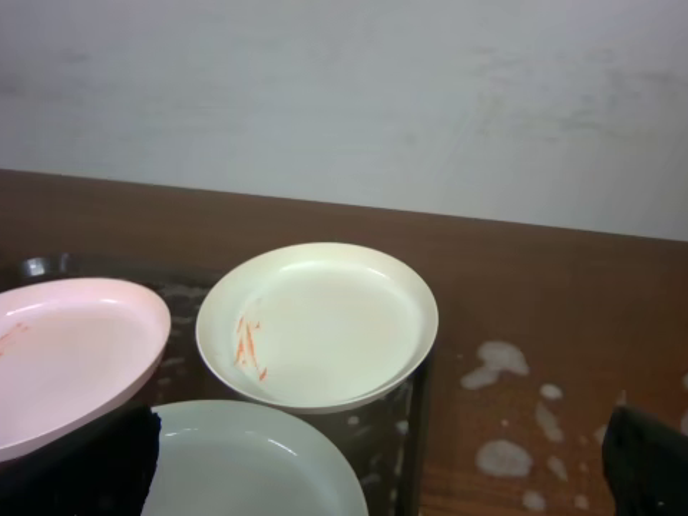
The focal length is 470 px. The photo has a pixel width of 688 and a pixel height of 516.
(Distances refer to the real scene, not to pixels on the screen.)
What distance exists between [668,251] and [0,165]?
0.963 meters

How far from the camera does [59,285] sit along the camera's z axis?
42.5 centimetres

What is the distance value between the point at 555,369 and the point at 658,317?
0.146 meters

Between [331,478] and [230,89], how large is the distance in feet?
1.659

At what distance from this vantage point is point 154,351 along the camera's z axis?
1.225 ft

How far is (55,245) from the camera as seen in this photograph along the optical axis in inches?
21.16

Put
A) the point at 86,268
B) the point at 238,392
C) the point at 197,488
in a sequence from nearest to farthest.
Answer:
the point at 197,488, the point at 238,392, the point at 86,268

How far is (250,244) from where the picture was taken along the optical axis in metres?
0.544

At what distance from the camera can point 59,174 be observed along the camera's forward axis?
74.2 centimetres

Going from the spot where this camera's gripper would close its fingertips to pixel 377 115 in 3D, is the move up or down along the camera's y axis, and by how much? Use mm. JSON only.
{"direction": "up", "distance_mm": 213}

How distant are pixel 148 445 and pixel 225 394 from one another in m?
0.251

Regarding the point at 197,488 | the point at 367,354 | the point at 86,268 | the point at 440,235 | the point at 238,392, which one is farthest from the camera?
the point at 440,235

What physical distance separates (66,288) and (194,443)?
0.708 ft

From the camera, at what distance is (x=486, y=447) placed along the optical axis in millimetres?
293

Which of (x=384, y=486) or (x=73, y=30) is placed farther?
(x=73, y=30)

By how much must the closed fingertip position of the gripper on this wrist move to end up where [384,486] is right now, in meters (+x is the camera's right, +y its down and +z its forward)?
(0.017, 0.100, 0.177)

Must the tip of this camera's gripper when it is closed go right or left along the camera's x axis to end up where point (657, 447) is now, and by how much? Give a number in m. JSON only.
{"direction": "right", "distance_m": 0.045}

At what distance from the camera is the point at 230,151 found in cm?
65.3

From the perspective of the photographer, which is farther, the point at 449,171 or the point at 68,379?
the point at 449,171

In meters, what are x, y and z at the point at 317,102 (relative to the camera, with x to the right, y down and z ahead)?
(-0.032, -0.197, 0.591)

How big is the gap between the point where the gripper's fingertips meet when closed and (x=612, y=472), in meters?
0.048

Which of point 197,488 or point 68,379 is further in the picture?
point 68,379

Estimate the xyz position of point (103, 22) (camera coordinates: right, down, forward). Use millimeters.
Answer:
(-304, -300, 610)

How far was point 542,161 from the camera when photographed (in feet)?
1.819

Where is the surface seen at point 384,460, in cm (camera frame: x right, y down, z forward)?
(2.6, 12.5, 28.6)

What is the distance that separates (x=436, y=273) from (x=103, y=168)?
53.0 cm

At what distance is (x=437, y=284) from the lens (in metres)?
0.468
